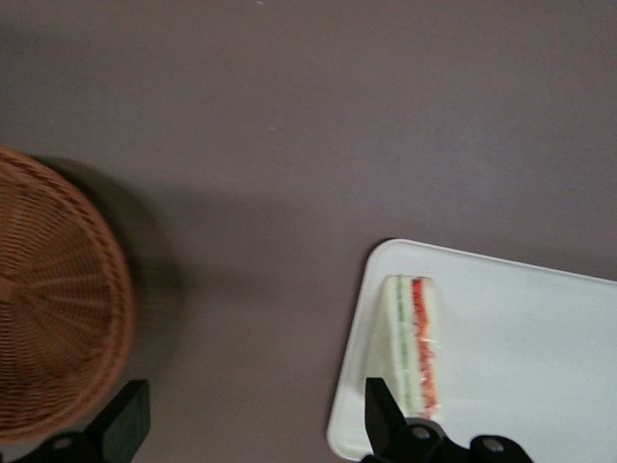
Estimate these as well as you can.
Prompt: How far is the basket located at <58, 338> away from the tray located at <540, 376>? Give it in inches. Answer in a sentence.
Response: The distance is about 21 inches.

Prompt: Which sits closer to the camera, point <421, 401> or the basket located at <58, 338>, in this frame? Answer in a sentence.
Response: Point <421, 401> is closer.

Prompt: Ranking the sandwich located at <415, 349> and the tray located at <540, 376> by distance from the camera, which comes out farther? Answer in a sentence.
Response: I'd go with the tray.

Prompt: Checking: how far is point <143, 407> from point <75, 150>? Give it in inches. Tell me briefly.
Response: ~13 inches

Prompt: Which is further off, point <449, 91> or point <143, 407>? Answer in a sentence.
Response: The more distant is point <449, 91>.

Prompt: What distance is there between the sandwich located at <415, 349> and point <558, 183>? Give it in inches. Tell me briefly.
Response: About 9 inches apart.

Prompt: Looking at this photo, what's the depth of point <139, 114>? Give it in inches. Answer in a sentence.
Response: Its depth is about 15 inches.

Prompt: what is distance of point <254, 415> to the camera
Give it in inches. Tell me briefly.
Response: 17 inches from the camera.

